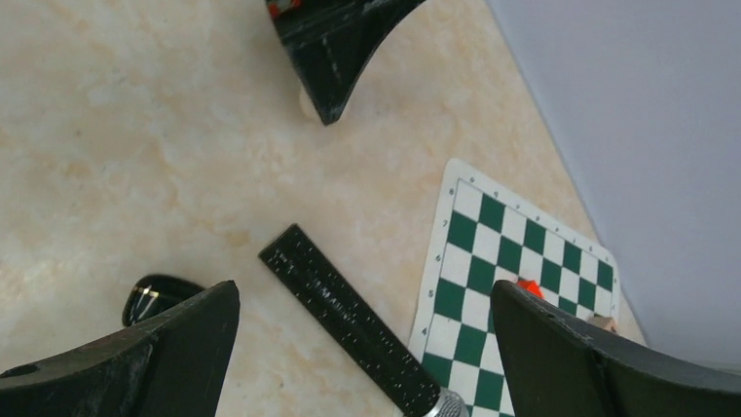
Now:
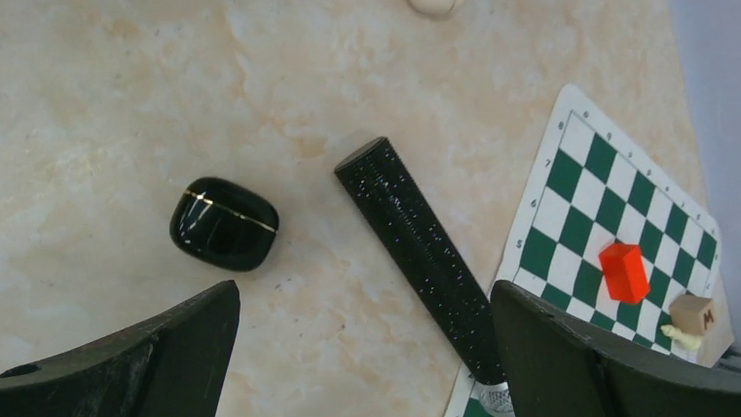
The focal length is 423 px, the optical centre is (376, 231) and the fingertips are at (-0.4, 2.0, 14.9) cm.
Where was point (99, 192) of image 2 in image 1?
[61, 298]
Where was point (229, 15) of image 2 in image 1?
[162, 147]
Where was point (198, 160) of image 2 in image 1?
[143, 261]
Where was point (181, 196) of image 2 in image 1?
[130, 292]
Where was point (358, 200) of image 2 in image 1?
[282, 276]
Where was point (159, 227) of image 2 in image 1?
[112, 321]
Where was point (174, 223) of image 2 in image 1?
[125, 316]
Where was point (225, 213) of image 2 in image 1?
[167, 301]
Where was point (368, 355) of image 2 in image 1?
[307, 407]
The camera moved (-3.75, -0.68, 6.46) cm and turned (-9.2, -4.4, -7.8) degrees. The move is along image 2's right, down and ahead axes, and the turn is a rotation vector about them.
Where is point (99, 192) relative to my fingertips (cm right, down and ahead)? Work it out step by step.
Match in image 1: (61, 298)
Lens distortion: small, but there's too little parallax to triangulate reliably
Estimated depth ~ 21.2 cm
Right of the camera = (x - centre x) * depth / focal length = (99 - 376) * 21.2 / 423 = -13.9 cm
Down from the camera = (y - centre y) * depth / focal length = (192 - 231) * 21.2 / 423 = -2.0 cm
Offset = (right, down, depth) - fingertips = (-13.9, -2.0, 21.2) - (-0.4, 2.0, 14.9) = (-13.5, -4.0, 6.3) cm
Between the fingers? no
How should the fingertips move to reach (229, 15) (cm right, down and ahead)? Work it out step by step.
Match in image 1: (162, 147)
Lens distortion: small
Corrected for the turn = (162, 147) rotated by (9.2, 4.4, 7.8) degrees = (210, 51)
Parallax in y = 51 - 15 = 36 px
Pixels from centre = 51 - 231 = -180 px
Depth = (focal length * move down - pixels from centre * move ahead) / parallax = (423 * (-0.68) - (-180) * 6.46) / 36 = (-287.64 - (-1162.8)) / 36 = 875.16 / 36 = 24.3 cm
Right of the camera ~ -8.5 cm
Down from the camera ~ -12.6 cm
Offset = (right, down, depth) - fingertips = (-8.5, -12.6, 24.3) - (-0.4, 2.0, 14.9) = (-8.1, -14.6, 9.4) cm
Between the fingers? no
